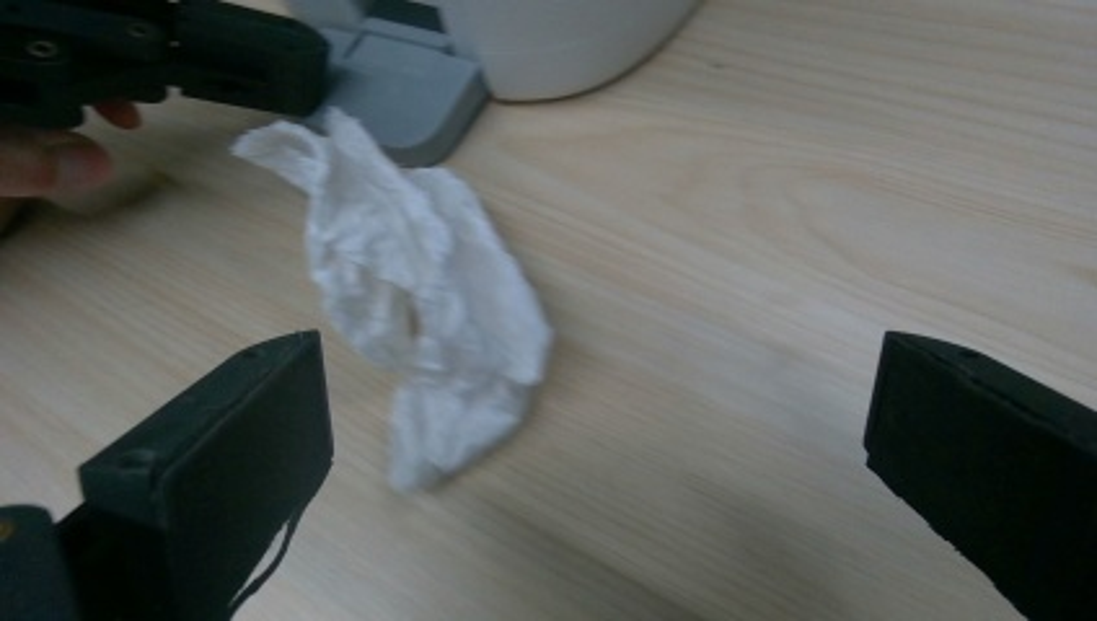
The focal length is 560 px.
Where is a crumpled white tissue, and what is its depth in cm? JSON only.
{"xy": [428, 311], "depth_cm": 12.1}
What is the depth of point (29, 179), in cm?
15.4
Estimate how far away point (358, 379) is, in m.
0.147
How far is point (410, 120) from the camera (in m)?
0.173
